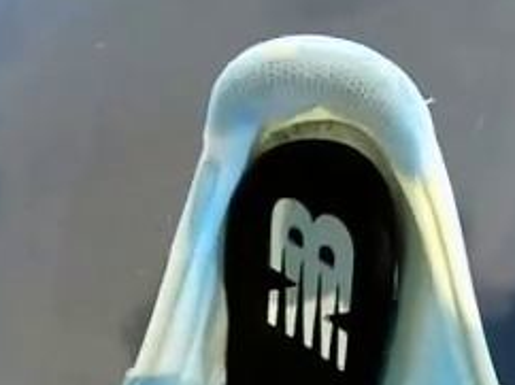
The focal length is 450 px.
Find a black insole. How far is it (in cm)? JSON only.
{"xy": [311, 232], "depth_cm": 15.1}
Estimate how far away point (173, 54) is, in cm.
20.4
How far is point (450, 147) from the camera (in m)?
0.20
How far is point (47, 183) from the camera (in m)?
0.21
